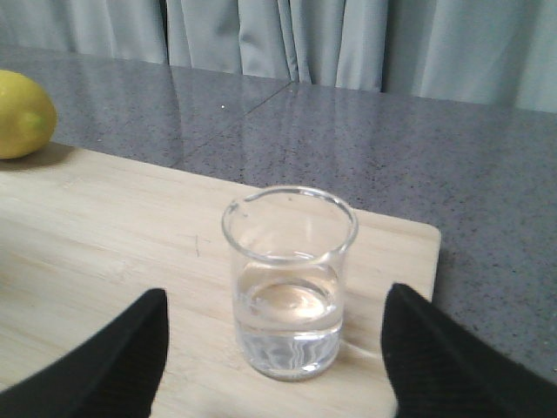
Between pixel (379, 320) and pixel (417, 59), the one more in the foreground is pixel (379, 320).
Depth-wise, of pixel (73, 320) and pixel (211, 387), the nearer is pixel (211, 387).
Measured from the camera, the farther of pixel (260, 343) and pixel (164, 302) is pixel (260, 343).
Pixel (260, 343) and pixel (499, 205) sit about 235 millimetres from each other.
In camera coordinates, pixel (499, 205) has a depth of 314 millimetres.
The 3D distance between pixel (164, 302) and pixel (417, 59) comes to 510 millimetres.
